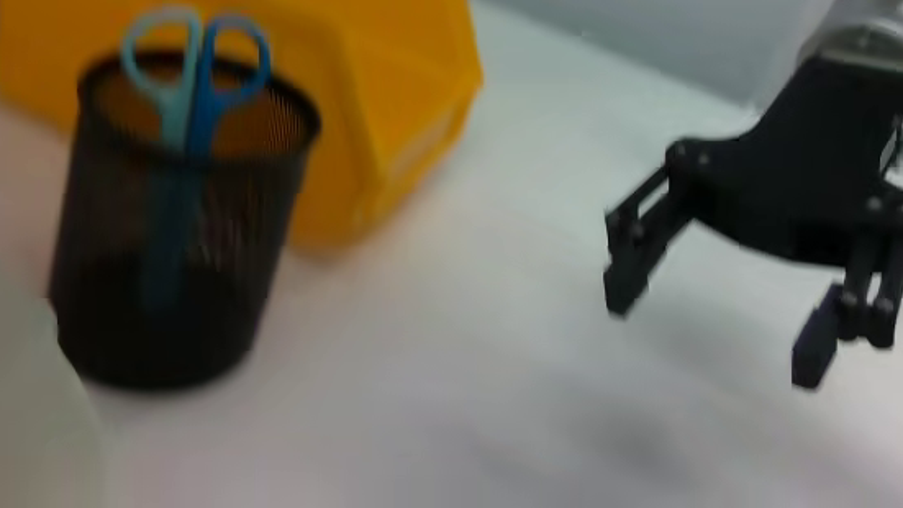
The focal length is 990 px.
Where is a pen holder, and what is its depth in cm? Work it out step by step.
Location: (212, 213)
Endpoints: (63, 211), (282, 244)
Apparent size = √((282 − 63)² + (244 − 211)²) = 221 px
Real size ≈ 7.4 cm
Distance from the camera = focal length × real size / apparent size = 990 × 7.4 / 221 = 33.1 cm
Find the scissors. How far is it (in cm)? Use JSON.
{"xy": [190, 107], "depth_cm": 36.3}
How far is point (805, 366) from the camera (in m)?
0.337
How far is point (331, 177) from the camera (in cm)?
43.8
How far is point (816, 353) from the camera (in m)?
0.335
